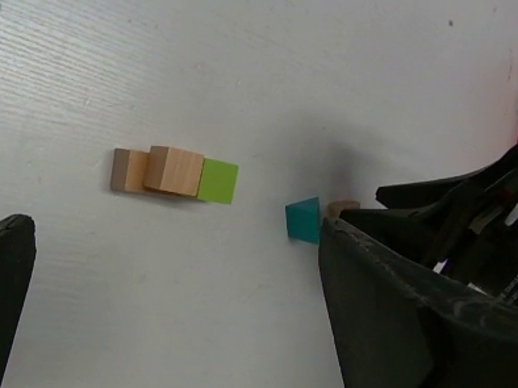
- Suppose the frame were flipped horizontally; would the lime-green cube at column 218, row 179 then be leftward of the teal block at column 303, row 215? Answer in JSON.
- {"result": "no"}
- In the picture, is moving to the tan cube at column 174, row 169 from the centre a move towards or away from the left edge? Answer in JSON.
- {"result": "towards"}
- If the teal block at column 303, row 215 were slid straight toward the lime-green cube at column 218, row 179, would it move left or right across the image? Answer in JSON.
- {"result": "left"}
